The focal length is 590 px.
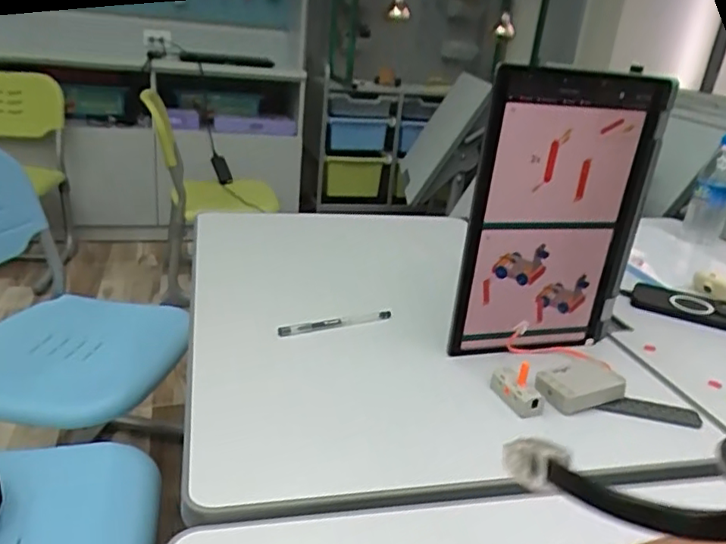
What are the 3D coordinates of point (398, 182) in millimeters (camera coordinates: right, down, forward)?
(126, -321, 2118)

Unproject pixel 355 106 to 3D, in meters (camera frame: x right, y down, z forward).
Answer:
(-0.021, -0.491, 1.760)

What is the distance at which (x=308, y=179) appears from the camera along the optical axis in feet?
7.022

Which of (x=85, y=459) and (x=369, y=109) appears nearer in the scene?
(x=85, y=459)

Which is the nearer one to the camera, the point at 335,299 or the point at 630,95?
the point at 630,95

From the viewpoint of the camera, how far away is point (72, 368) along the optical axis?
108.3 centimetres

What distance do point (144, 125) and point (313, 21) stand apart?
97.1 cm

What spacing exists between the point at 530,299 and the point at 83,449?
2.228 feet

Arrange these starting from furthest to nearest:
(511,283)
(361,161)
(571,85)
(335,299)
1. (361,161)
2. (335,299)
3. (511,283)
4. (571,85)

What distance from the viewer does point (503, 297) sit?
2.012ft

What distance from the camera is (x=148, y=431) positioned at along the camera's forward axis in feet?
4.508

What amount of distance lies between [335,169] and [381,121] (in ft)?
1.006

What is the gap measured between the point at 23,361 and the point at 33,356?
18 millimetres

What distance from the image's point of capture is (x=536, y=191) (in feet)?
1.831

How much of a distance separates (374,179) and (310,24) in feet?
2.786

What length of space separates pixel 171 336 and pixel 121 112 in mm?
1309

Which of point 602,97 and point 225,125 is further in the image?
point 225,125

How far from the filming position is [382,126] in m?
1.914

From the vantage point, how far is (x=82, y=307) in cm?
120.1

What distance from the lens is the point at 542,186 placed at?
0.556 meters

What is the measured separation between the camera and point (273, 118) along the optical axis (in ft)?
5.980

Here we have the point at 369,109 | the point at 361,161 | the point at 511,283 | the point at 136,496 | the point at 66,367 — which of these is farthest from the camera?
the point at 361,161

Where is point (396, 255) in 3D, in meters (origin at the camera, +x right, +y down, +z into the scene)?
(0.066, -0.032, 1.165)
